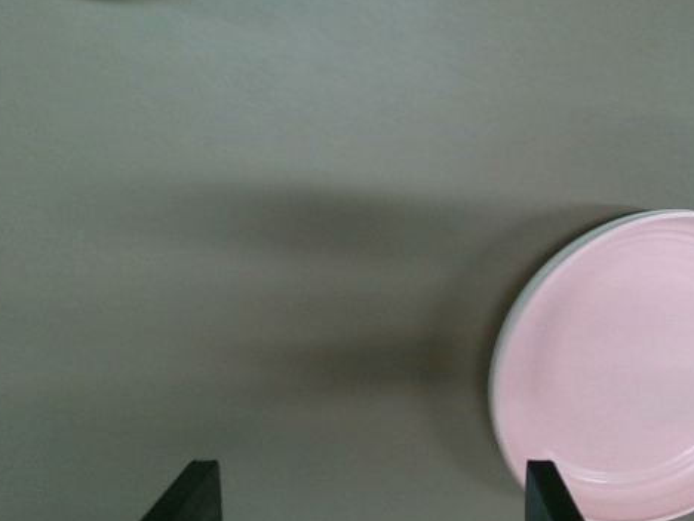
Q1. Which way, and how far, should the hand shift sideways to be centered on the pink plate located at (653,365)?
A: left 16.1cm
B: right 16.1cm
A1. B

Q2. How far must the jaws travel forward to reach the level of the pink plate located at (653,365)?
A: 19.0cm
B: 8.9cm
A2. A

